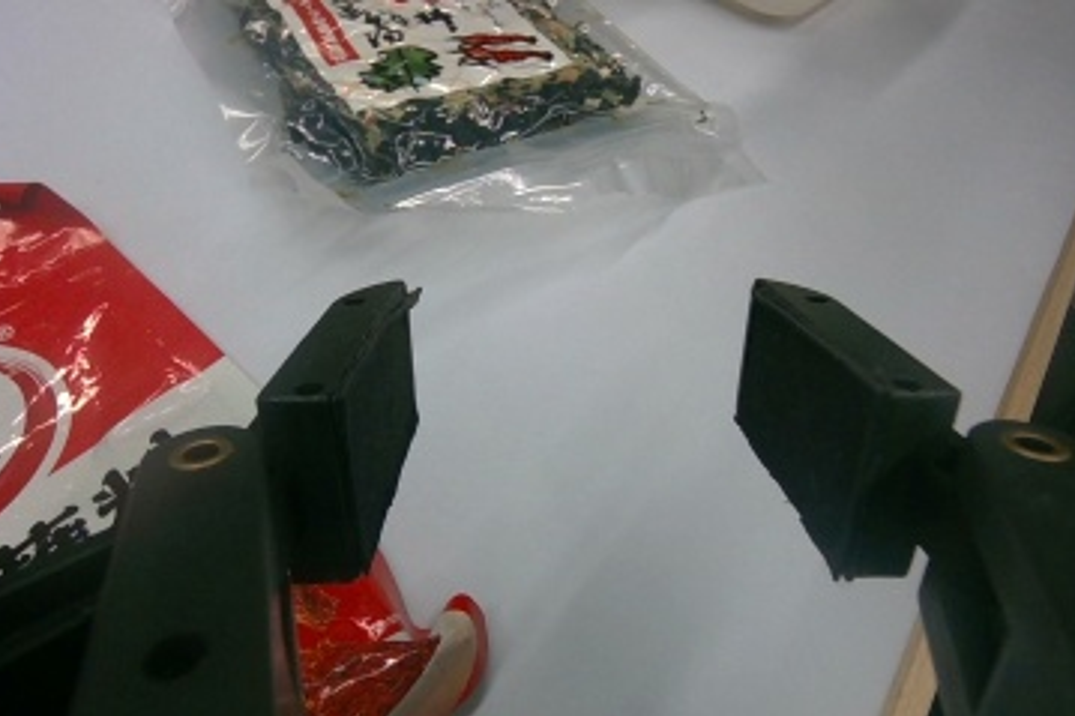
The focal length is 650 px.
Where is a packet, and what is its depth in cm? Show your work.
Position in the image: (405, 94)
Edge pixels: (223, 104), (708, 104)
Apparent size = 708 - 223 = 485 px
True size ~ 19.0 cm
Distance = focal length * true size / apparent size = 650 * 19.0 / 485 = 25.5 cm
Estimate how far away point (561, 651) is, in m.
0.15
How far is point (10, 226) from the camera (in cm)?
20.0
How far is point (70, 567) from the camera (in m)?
0.07
